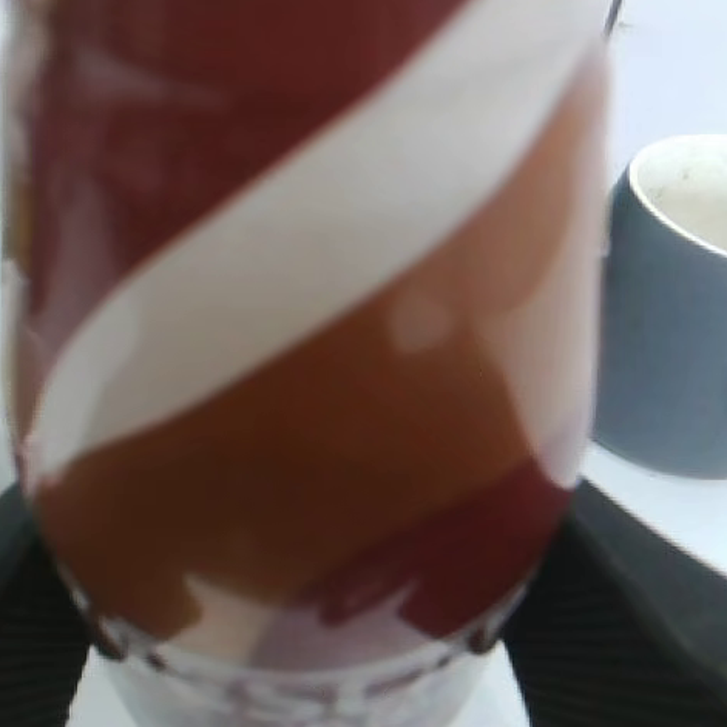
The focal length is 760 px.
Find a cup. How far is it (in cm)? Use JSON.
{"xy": [699, 337], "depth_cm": 20.6}
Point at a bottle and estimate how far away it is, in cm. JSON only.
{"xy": [202, 448], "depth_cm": 6.9}
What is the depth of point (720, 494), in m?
0.240
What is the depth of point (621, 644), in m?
0.076
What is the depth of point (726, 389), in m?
0.212
